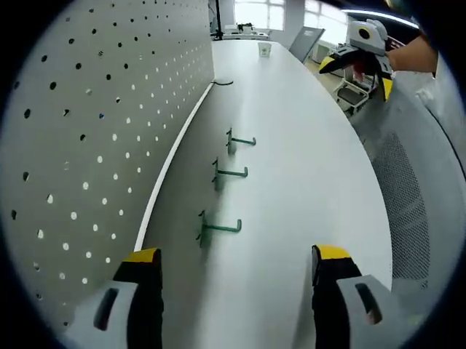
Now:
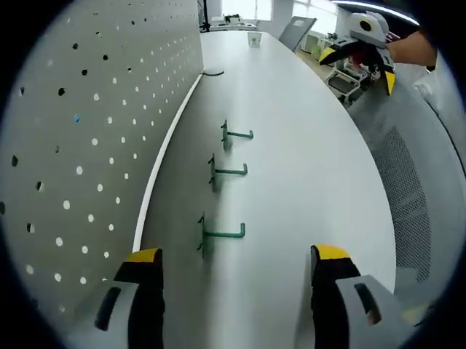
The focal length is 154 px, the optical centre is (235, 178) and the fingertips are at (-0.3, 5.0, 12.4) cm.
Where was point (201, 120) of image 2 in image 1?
[208, 127]
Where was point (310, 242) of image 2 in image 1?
[310, 243]
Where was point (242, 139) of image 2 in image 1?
[245, 145]
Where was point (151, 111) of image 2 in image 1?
[163, 115]
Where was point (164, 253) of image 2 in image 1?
[163, 252]
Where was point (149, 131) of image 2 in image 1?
[161, 134]
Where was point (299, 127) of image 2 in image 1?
[300, 135]
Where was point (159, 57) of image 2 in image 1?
[173, 67]
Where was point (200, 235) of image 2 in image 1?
[199, 227]
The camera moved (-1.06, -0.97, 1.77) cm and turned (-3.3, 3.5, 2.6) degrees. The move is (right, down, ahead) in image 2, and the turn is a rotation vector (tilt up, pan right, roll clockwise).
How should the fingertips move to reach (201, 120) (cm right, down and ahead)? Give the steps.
Match in image 1: (208, 127)
Lens distortion: small
Without the rotation = (208, 127) rotated by (3.3, -3.5, -2.6) degrees = (195, 118)
Disparity in x = 195 - 201 = -6 px, too small to triangulate
Depth ≈ 23.2 cm
Right of the camera ≈ -5.5 cm
Down from the camera ≈ -9.3 cm
Offset = (right, down, depth) - fingertips = (-5.5, -9.3, 23.2) - (-0.3, 5.0, 12.4) = (-5.2, -14.3, 10.8) cm
Would closing now pinch that exact spot? no
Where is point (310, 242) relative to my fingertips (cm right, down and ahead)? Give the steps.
Match in image 1: (310, 243)
Lens distortion: too large to triangulate
Depth ≈ 13.9 cm
Right of the camera ≈ 8.0 cm
Down from the camera ≈ 6.8 cm
Offset = (right, down, depth) - fingertips = (8.0, 6.8, 13.9) - (-0.3, 5.0, 12.4) = (8.3, 1.8, 1.5) cm
Would closing now pinch that exact spot? no
